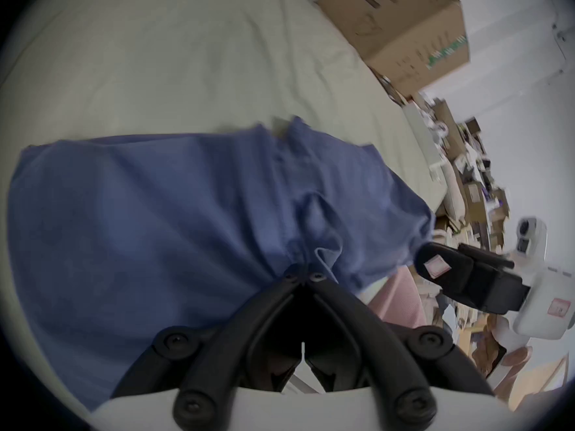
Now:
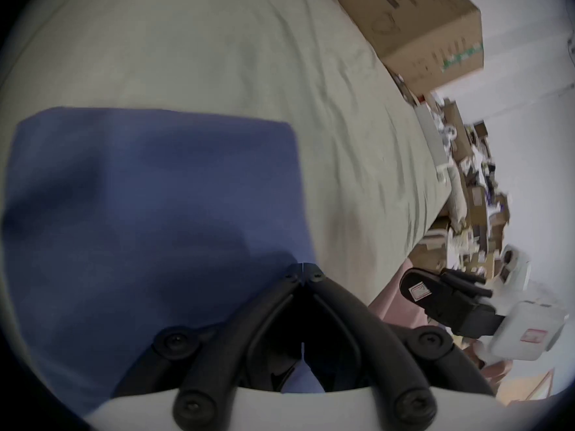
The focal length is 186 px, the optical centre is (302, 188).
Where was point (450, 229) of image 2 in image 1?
[448, 229]
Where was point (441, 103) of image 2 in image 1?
[431, 103]
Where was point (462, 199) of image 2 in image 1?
[459, 197]
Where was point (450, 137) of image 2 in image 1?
[440, 134]
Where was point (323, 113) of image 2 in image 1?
[294, 111]
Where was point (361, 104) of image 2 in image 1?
[340, 103]
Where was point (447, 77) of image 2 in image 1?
[434, 74]
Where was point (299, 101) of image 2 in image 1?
[266, 100]
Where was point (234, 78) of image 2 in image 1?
[197, 82]
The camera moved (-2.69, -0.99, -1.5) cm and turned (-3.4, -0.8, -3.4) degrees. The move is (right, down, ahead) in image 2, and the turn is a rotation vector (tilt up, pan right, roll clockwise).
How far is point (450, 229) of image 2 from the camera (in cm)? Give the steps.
Same point in image 1: (448, 229)
Lens distortion: too large to triangulate
Depth by eye ≈ 79.6 cm
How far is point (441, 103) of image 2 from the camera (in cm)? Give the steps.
Same point in image 1: (431, 103)
Lens distortion: too large to triangulate
Depth by eye ≈ 126.1 cm
